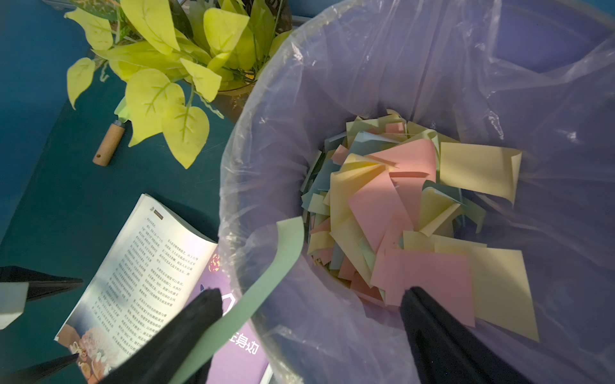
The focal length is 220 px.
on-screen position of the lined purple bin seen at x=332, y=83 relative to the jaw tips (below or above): Above
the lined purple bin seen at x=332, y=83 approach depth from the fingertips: 0.124 m
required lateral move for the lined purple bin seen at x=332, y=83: Right
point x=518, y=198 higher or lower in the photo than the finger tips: Higher
